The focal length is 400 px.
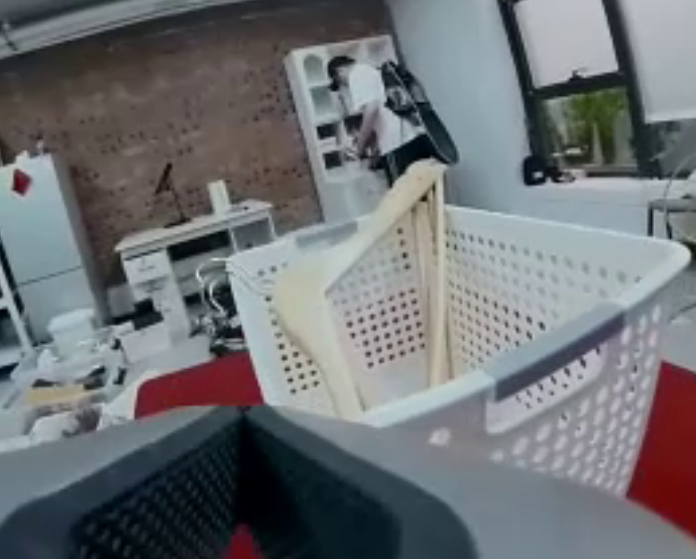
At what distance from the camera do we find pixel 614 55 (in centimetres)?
243.8

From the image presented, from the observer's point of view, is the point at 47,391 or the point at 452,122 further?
the point at 452,122

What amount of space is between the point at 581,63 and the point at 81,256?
4.044m

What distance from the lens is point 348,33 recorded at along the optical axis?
3578 mm

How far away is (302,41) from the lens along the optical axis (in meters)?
3.421

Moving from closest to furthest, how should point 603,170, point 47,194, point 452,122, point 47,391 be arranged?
1. point 47,391
2. point 47,194
3. point 603,170
4. point 452,122

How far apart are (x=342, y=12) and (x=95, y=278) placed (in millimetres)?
3463

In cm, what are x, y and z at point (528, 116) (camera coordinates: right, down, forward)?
(156.9, -130.8, 322.5)

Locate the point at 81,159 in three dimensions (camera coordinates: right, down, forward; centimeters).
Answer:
(-227.7, -100.0, 287.5)

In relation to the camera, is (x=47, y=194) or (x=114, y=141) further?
(x=114, y=141)

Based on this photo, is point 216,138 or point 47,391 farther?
point 216,138

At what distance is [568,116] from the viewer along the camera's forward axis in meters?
2.995

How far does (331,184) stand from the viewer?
136.51 inches

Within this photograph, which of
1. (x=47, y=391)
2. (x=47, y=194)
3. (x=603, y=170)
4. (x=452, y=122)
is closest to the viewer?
(x=47, y=391)

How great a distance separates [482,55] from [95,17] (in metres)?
3.269

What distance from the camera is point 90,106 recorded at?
2792mm

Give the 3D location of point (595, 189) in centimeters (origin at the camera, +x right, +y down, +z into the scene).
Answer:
(182.9, -59.4, 281.2)

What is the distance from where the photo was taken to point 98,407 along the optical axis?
1617mm

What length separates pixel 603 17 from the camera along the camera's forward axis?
2.350 metres

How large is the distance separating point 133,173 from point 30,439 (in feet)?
7.927

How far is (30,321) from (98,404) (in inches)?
57.35

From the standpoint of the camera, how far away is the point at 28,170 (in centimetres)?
219.9

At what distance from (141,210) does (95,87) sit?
1.202 meters
